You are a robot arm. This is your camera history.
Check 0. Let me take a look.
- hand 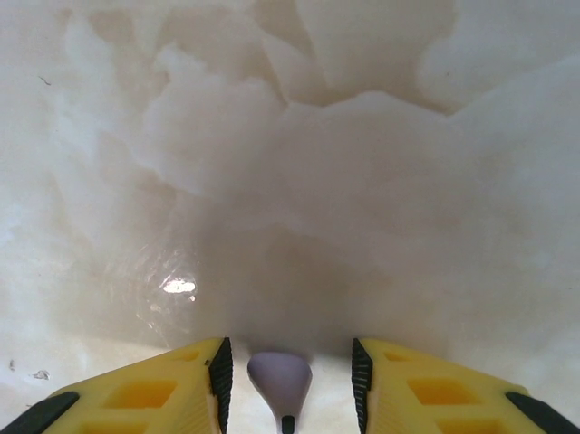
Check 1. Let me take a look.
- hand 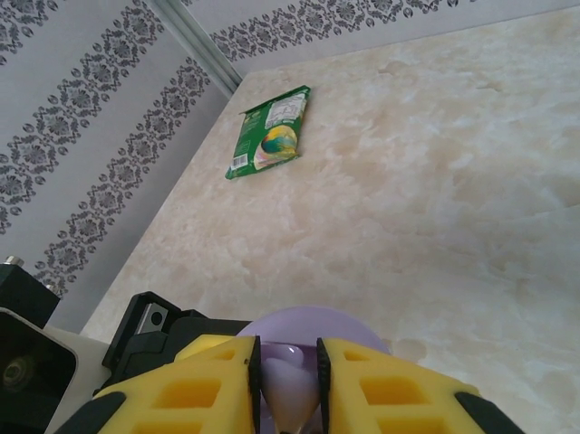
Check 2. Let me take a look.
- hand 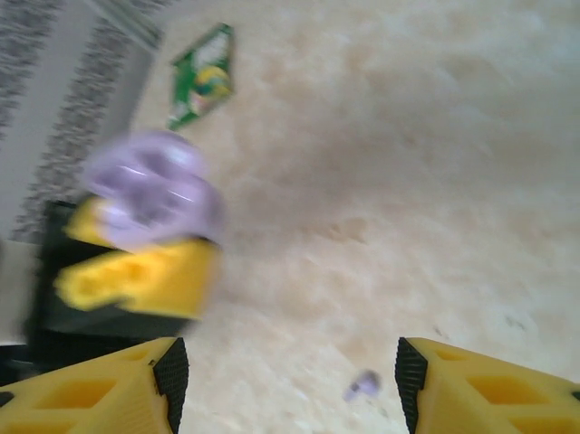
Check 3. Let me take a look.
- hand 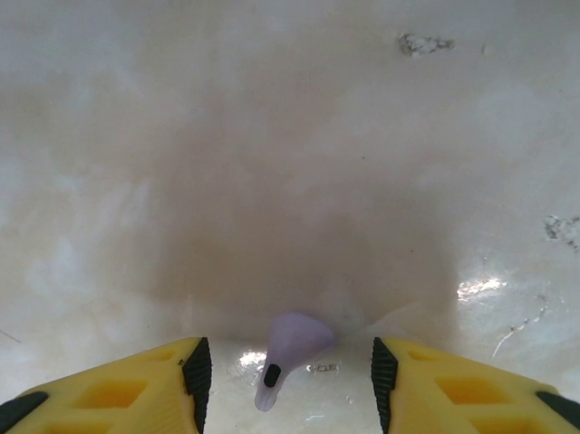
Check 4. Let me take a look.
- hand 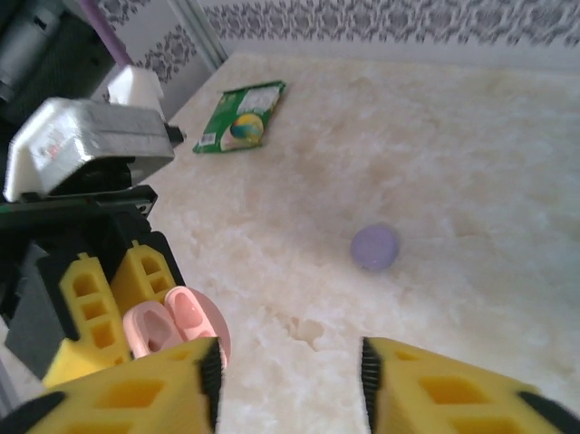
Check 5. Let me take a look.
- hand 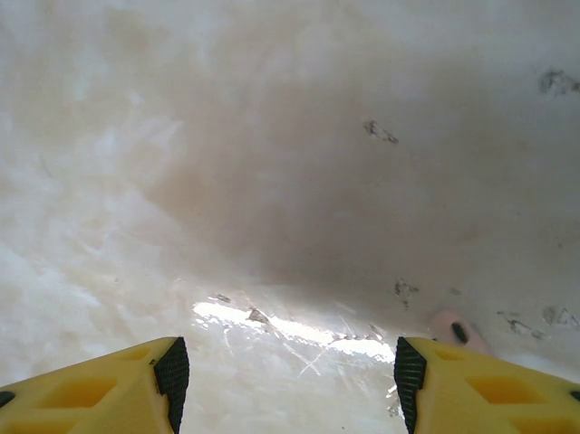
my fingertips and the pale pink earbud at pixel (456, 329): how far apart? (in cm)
6.0 centimeters
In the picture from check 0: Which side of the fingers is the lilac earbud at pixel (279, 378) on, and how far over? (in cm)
left: 0.3 centimeters
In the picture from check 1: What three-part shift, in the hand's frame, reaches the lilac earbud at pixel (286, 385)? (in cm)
left: 0.2 centimeters, down: 0.4 centimeters, back: 0.6 centimeters
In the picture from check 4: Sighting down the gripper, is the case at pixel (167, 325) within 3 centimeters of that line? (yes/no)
no
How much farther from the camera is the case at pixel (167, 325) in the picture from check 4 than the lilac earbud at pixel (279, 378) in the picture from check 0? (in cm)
7.9 centimeters
